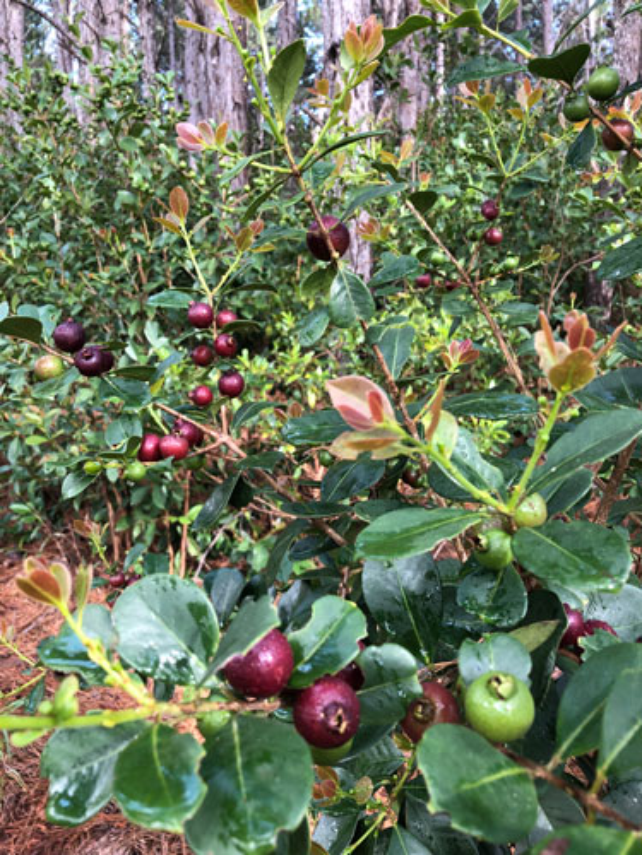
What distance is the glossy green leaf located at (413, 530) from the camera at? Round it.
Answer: About 34 cm
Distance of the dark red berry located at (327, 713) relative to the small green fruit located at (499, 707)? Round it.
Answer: About 6 cm
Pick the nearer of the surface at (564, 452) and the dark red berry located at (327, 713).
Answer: The dark red berry located at (327, 713)
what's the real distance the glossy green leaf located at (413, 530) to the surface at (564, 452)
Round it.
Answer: About 8 cm
